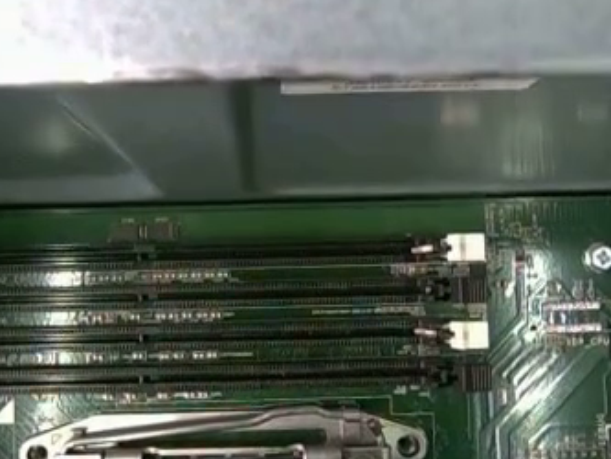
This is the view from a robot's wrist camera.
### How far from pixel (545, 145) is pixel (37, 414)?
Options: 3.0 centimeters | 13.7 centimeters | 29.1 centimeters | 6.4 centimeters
13.7 centimeters

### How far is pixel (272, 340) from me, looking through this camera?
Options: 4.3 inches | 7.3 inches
7.3 inches

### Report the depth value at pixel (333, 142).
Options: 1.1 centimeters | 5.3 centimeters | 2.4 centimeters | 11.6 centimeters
11.6 centimeters

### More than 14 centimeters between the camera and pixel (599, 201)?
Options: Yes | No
Yes

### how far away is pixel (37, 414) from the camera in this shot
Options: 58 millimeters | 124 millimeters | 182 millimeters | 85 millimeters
182 millimeters

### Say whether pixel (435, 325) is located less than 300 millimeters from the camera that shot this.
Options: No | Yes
Yes

